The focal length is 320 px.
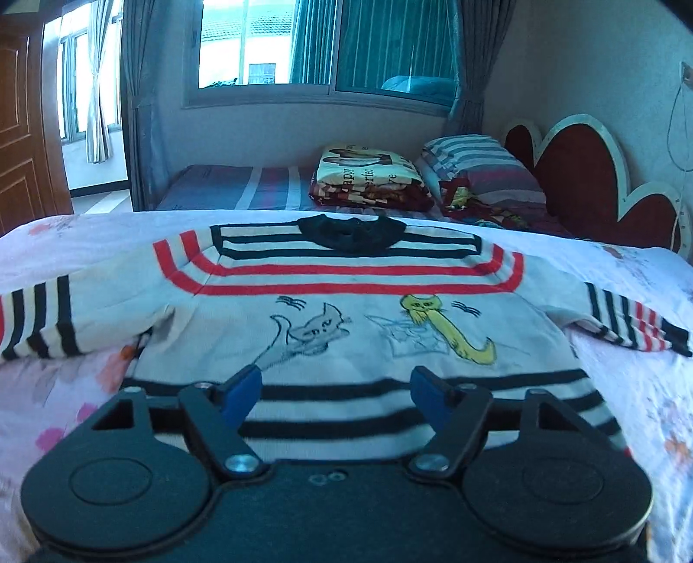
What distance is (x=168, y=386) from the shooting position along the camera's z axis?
218mm

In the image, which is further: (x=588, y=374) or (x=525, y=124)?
(x=525, y=124)

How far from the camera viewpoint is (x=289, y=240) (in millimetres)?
420

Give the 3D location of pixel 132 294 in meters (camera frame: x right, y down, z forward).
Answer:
(-0.227, 0.001, 0.297)

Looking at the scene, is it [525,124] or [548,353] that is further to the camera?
[525,124]

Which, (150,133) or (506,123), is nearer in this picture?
(150,133)

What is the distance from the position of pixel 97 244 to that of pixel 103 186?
332.2 cm

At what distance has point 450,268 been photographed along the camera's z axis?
1.318 ft

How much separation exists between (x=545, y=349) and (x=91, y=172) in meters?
4.048

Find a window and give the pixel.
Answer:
(325,43)

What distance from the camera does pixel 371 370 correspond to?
0.850 feet

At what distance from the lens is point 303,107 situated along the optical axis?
1.583 meters

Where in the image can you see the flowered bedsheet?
[56, 381]

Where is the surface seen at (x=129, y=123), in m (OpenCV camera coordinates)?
(-1.176, -0.950, 1.306)

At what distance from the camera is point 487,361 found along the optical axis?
0.902ft

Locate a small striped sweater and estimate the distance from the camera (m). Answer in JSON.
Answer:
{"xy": [347, 312], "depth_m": 0.318}

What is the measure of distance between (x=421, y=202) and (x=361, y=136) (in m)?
0.718

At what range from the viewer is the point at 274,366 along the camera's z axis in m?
0.252

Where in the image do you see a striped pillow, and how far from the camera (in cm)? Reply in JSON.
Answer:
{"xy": [477, 165], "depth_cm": 130.8}

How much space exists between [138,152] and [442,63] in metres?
1.997

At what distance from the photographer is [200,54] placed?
1.337 metres
